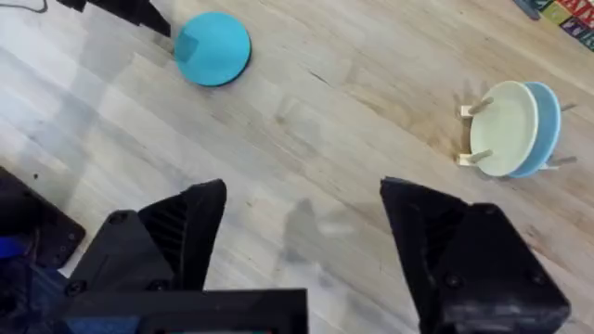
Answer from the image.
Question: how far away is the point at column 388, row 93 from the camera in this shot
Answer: 491 millimetres

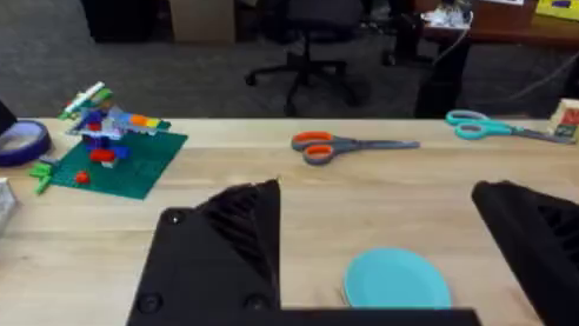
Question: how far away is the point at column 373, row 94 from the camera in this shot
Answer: 2672 millimetres

